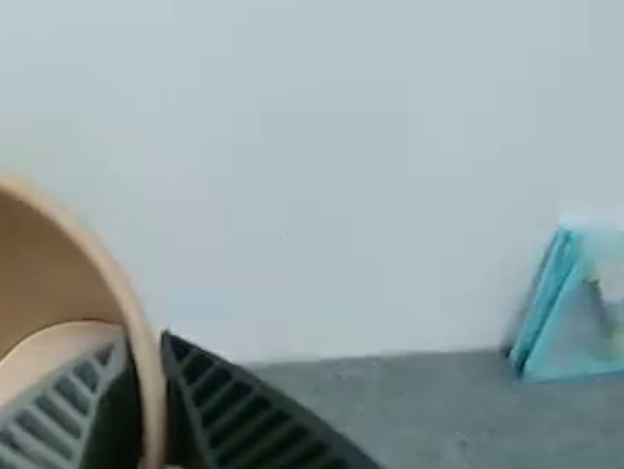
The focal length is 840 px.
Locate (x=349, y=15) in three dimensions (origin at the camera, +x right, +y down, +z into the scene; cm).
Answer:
(2.0, -11.9, 45.6)

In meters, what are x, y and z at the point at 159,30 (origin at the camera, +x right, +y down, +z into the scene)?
(-0.077, -0.104, 0.419)

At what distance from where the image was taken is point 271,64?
45.7cm

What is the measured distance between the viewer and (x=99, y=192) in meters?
0.47

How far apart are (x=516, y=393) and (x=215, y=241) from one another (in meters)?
0.27

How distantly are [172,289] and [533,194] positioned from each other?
26.0 cm

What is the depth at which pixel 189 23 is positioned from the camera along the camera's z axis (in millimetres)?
424

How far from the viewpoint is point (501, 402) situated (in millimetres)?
625

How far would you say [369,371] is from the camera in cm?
60.0

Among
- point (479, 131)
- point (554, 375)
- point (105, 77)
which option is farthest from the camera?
point (554, 375)

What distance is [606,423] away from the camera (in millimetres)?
646

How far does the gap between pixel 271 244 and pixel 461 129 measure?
0.461 feet

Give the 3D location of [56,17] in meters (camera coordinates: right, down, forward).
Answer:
(-0.123, -0.105, 0.394)

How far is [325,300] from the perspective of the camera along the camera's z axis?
59.6cm

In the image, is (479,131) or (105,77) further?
(479,131)

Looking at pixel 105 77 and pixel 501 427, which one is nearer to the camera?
pixel 105 77

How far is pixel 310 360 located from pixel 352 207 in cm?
12.0

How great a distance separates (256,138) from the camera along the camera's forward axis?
0.48 m

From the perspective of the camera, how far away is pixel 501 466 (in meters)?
0.57

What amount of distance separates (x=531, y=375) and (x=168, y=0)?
433 mm

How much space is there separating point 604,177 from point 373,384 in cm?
21.9

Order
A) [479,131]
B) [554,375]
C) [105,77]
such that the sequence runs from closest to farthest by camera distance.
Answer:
[105,77] < [479,131] < [554,375]

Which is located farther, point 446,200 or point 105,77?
point 446,200
